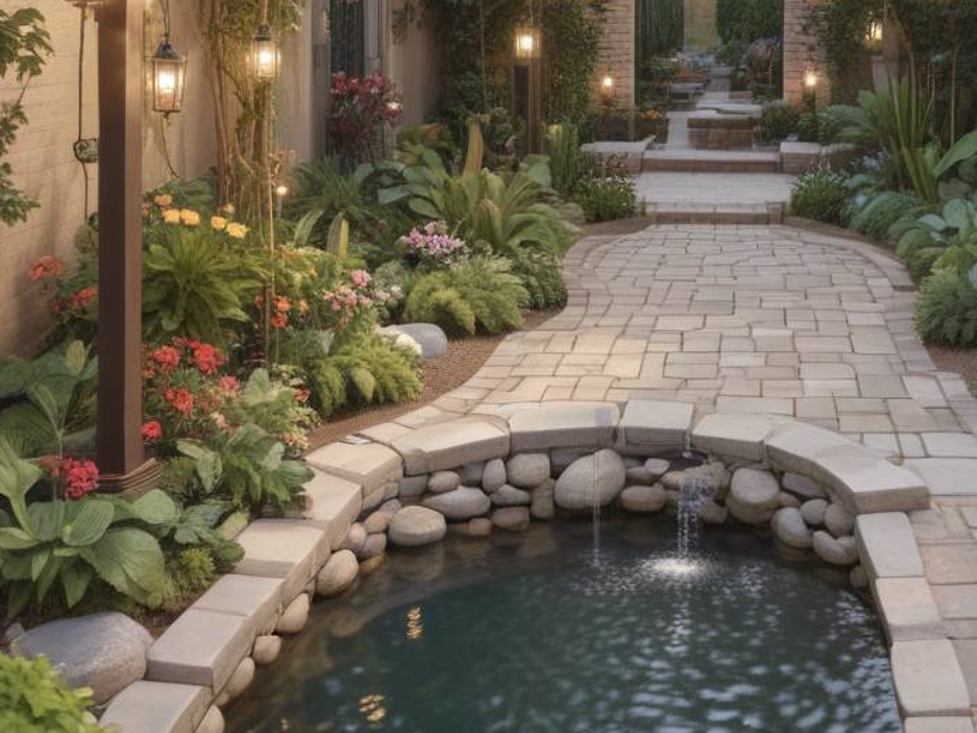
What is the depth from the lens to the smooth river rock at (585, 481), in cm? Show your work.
Opposite edges: (555, 481), (625, 481)
True size across the line of sight ~ 31.5 cm
Apparent size = 625 - 555 = 70 px
Focal length ~ 1370 px
Distance = focal length * true size / apparent size = 1370 * 31.5 / 70 = 616.5 cm
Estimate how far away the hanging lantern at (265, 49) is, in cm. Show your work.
Opposite edges: (265, 24), (265, 82)
True size across the line of sight ~ 30.8 cm
Apparent size = 82 - 24 = 58 px
Distance = focal length * true size / apparent size = 1370 * 30.8 / 58 = 727.5 cm
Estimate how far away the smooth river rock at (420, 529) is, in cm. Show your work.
Opposite edges: (387, 527), (447, 527)
True size across the line of sight ~ 25.2 cm
Apparent size = 447 - 387 = 60 px
Distance = focal length * true size / apparent size = 1370 * 25.2 / 60 = 575.4 cm
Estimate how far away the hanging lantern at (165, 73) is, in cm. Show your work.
Opposite edges: (167, 39), (167, 116)
True size across the line of sight ~ 33.9 cm
Apparent size = 116 - 39 = 77 px
Distance = focal length * true size / apparent size = 1370 * 33.9 / 77 = 603.2 cm
